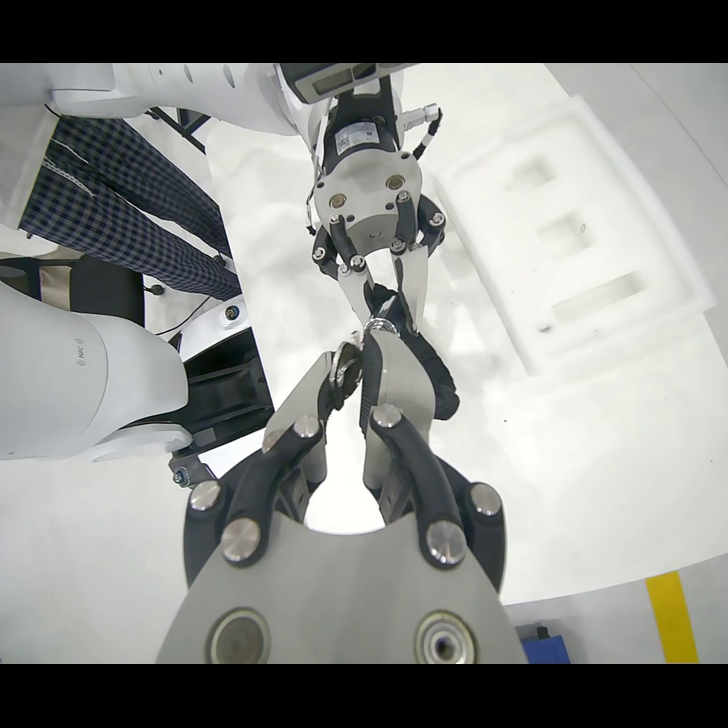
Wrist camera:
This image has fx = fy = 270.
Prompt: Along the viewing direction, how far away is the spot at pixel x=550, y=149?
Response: 32.2 cm.

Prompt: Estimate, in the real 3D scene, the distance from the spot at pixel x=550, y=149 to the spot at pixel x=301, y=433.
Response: 45.3 cm.

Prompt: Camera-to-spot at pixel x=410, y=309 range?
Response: 15.9 cm.

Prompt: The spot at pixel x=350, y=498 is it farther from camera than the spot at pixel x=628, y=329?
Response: Yes.

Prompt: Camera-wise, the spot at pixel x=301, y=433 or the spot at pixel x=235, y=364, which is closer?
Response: The spot at pixel x=301, y=433.

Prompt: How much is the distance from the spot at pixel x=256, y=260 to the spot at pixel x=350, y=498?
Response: 45.0 cm.

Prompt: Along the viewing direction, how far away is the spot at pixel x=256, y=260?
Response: 51.2 cm.

